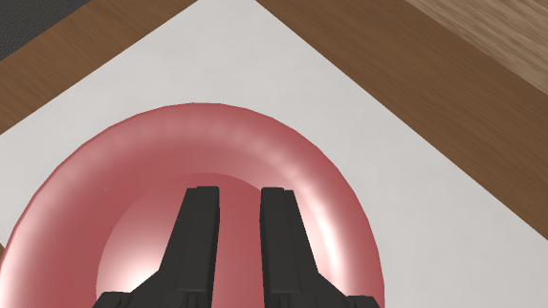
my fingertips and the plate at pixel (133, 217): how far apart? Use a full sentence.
Measured from the fingertips, the plate is 0.147m away.
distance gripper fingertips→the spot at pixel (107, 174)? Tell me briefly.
Distance from the fingertips to the spot at pixel (107, 174): 0.155m.
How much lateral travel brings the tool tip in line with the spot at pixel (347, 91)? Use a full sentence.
To line the gripper up with the spot at pixel (347, 91), it needs to move 0.109m to the right.
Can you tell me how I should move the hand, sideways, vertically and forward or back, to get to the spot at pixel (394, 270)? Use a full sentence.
Relative to the jaws and in their own frame, the spot at pixel (394, 270) is 0.129m to the right, 0.139m down and 0.071m forward.
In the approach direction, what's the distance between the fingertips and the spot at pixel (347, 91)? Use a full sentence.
Only counting the approach direction, the spot at pixel (347, 91) is forward of the fingertip plane by 0.199m.
